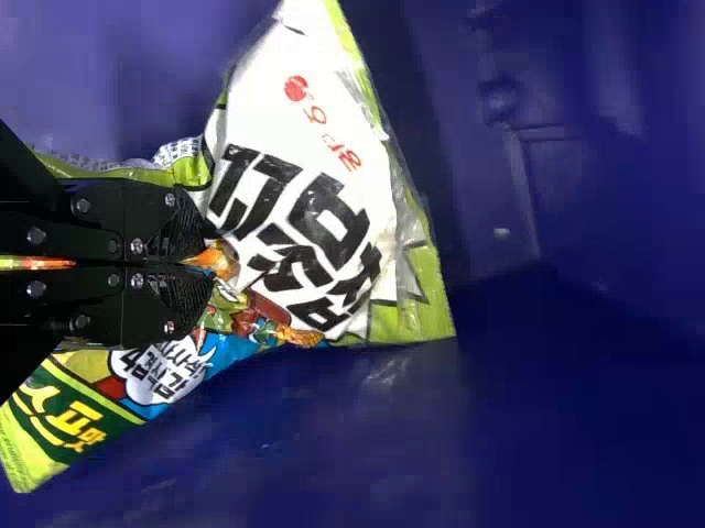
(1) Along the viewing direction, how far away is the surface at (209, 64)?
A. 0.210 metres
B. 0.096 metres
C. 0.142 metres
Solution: A. 0.210 metres
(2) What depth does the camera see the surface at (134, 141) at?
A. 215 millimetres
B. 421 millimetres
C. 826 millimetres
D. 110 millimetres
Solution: A. 215 millimetres
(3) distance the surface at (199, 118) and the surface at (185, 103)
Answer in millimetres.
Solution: 9 millimetres
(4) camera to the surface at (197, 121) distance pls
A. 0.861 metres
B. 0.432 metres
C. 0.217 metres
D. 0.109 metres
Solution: C. 0.217 metres
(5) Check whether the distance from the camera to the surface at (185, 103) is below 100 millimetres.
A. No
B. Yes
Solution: A. No
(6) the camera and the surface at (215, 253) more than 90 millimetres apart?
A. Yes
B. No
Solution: A. Yes
